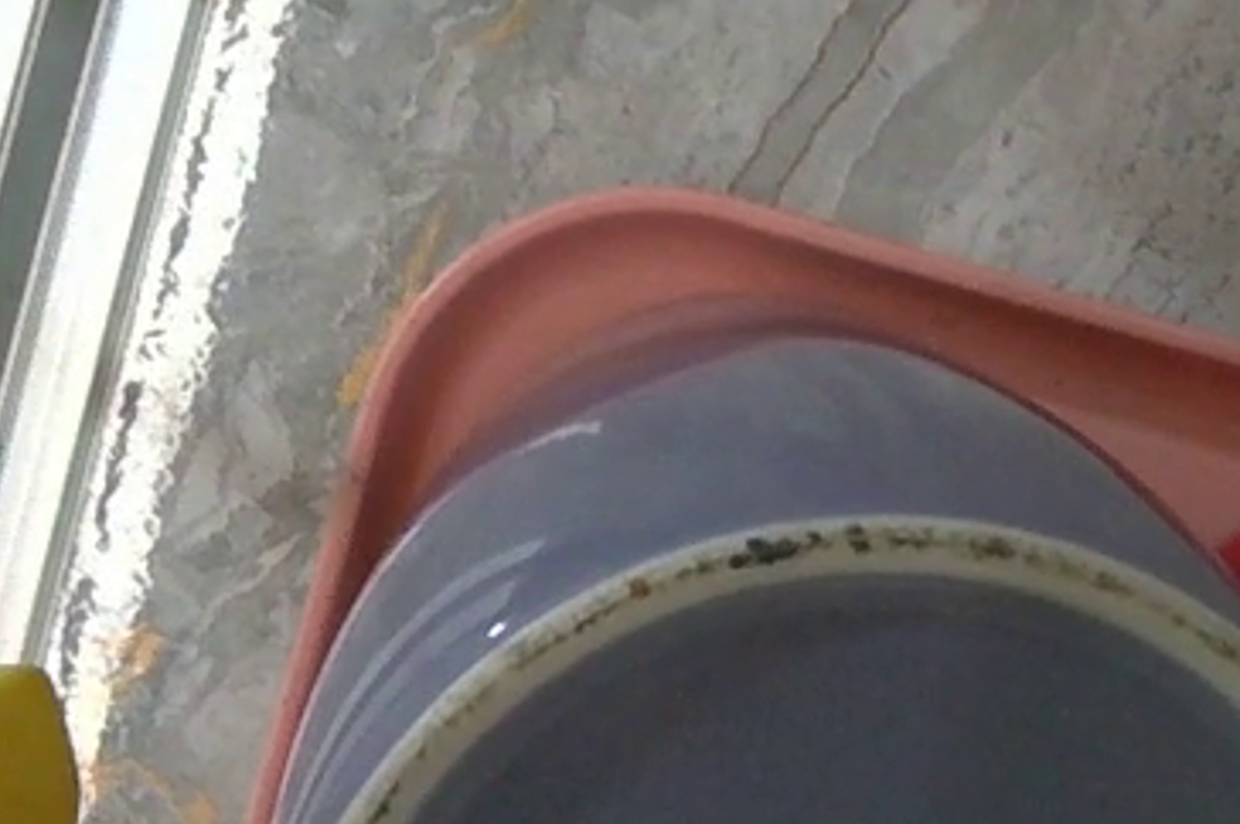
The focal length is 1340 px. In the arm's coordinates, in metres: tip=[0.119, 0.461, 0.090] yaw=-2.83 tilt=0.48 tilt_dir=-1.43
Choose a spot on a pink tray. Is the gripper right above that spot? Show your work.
Pink tray: at (1238, 434)
Where the gripper would land: (724, 719)
Gap right in the image ≈ 0.069 m
Gap up in the image ≈ 0.009 m
Image right, in the arm's axes = (cos(yaw), sin(yaw)) = (cos(-2.83), sin(-2.83)) = (-0.952, -0.307)
Image up, in the arm's axes = (-sin(yaw), cos(yaw)) = (0.307, -0.952)
Move = gap right * image right + gap up * image up = 0.069 * (-0.952, -0.307) + 0.009 * (0.307, -0.952) = (-0.063, -0.030) m
Goal = tip + move = (0.119, 0.461) + (-0.063, -0.030) = (0.056, 0.431) m
Distance to move = sqrt((-0.063)^2 + (-0.030)^2) = 0.070 m
Lined up (within 0.02 m)? 0.070 >= 0.02, so no
